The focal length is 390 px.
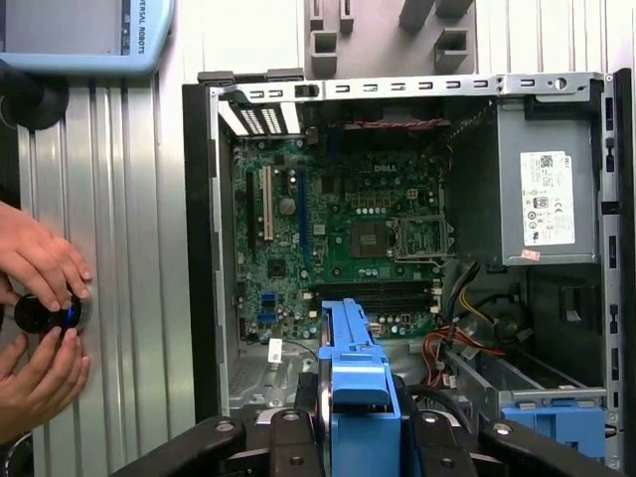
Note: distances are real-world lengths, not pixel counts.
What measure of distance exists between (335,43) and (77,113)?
0.333m

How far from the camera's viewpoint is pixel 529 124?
325 millimetres

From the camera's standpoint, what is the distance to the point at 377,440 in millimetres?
117

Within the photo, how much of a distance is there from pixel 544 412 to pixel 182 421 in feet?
1.338

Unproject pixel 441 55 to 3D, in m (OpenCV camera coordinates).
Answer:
(0.142, -0.217, 0.448)

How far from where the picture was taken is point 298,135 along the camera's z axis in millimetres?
460

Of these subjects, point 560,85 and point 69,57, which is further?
point 69,57

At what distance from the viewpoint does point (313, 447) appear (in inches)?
3.73

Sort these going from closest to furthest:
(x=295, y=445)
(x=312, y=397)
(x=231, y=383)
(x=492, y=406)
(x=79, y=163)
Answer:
1. (x=295, y=445)
2. (x=312, y=397)
3. (x=492, y=406)
4. (x=231, y=383)
5. (x=79, y=163)

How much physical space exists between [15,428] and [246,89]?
46.9 cm

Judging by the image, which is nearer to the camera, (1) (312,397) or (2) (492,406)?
(1) (312,397)

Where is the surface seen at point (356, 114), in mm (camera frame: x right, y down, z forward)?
(32, -108, 328)

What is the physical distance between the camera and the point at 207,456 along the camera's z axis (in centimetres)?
9.6

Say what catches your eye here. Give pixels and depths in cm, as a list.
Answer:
- small black knob (46, 314): 44.5 cm

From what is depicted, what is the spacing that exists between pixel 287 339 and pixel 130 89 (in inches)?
14.45

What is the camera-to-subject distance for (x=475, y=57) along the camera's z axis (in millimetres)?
485

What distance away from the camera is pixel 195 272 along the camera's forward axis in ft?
1.033

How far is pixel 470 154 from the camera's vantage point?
0.387 m
